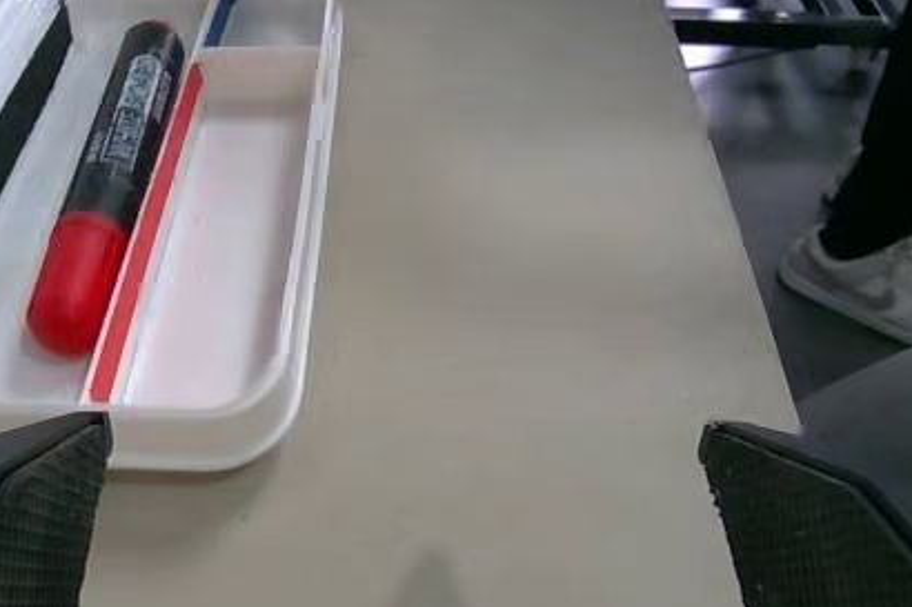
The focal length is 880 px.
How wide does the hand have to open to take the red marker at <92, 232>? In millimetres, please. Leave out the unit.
16
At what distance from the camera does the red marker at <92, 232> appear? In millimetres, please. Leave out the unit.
181
